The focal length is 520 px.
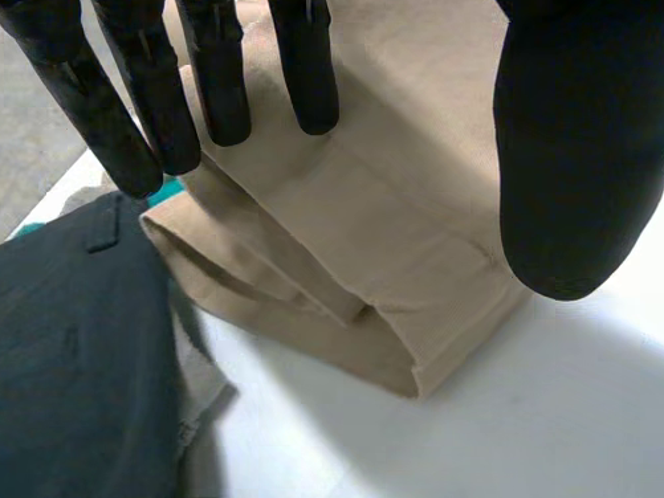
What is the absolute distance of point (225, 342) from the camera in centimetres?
20.6

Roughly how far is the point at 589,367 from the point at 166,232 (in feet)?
0.559

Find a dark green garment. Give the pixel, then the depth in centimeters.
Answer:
[9,362], 18.8 centimeters

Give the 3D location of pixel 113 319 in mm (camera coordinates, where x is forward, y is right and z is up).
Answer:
(189, -82, -27)

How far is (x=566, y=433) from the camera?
13.0 centimetres

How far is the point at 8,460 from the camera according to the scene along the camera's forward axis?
15.6 cm

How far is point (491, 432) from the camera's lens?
0.454 feet

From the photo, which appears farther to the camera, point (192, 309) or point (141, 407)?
point (192, 309)

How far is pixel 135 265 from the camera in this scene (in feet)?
0.691

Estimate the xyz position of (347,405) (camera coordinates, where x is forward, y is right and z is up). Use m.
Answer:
(0.163, 0.005, -0.049)

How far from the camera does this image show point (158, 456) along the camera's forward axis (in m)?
0.149

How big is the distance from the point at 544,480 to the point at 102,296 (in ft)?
0.539

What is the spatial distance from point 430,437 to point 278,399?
0.182ft

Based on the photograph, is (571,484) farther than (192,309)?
No

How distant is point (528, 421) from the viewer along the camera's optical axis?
0.446 feet

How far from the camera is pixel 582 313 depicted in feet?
0.484
